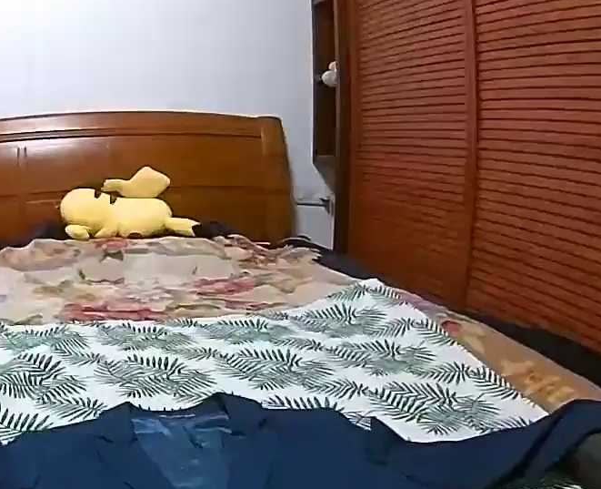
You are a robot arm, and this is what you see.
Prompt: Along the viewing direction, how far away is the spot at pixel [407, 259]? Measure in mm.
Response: Around 1665 mm.

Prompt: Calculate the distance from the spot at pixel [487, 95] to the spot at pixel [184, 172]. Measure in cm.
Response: I get 118.5 cm.

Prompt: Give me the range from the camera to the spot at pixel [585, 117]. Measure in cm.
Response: It's about 103.6 cm away.

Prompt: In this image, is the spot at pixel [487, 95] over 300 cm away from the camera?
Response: no

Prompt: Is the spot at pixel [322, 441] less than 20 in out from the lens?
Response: no

